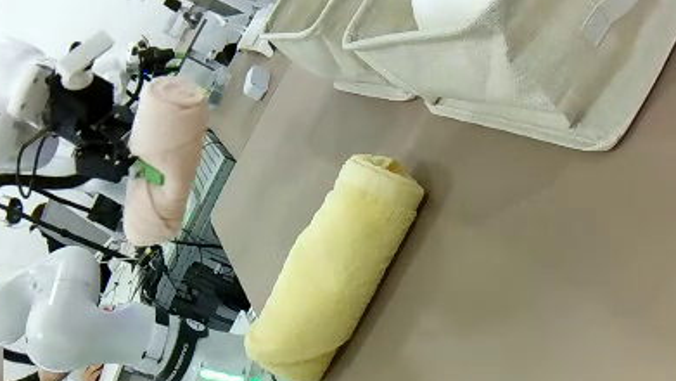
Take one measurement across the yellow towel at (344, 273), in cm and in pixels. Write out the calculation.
True size ≈ 8.7 cm
Edges: (293, 244), (376, 291)
Size in pixels = √((376 - 293)² + (291 - 244)²) = 95 px
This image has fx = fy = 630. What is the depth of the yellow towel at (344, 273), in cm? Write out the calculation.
Depth = focal length × true size / size in pixels = 630 × 8.7 / 95 = 57.7 cm
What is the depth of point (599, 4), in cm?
35.2
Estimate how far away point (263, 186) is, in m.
0.978
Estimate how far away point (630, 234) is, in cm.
36.5
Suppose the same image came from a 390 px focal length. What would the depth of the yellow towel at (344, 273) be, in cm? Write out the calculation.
Depth = focal length × true size / size in pixels = 390 × 8.7 / 95 = 35.7 cm
